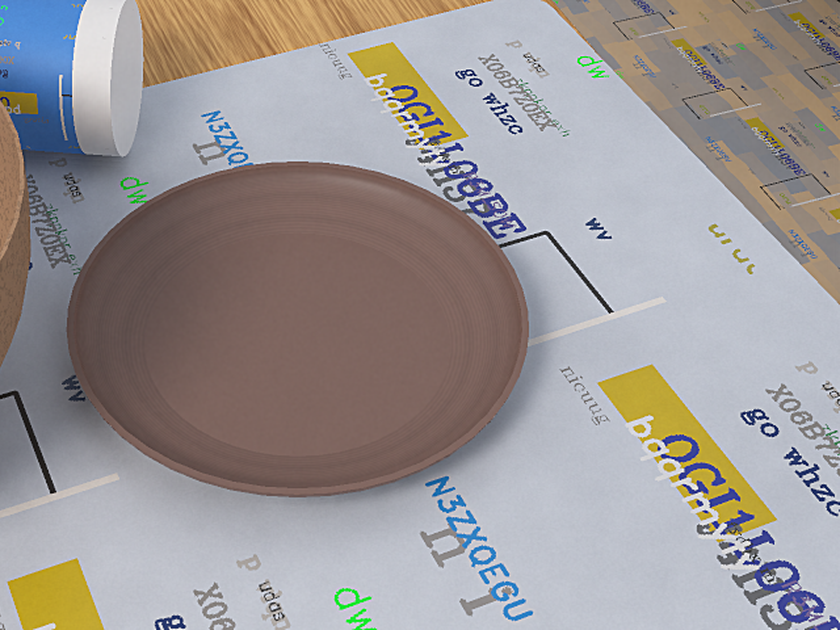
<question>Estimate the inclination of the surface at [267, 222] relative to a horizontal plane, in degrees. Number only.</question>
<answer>18</answer>
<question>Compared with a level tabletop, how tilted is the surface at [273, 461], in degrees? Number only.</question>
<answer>17</answer>
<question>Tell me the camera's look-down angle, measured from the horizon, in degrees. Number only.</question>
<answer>46</answer>
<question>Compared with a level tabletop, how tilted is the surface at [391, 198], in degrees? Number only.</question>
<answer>37</answer>
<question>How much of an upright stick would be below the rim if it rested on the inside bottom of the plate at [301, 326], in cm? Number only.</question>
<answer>1.4</answer>
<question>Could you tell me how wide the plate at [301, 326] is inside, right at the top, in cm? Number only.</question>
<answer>15.9</answer>
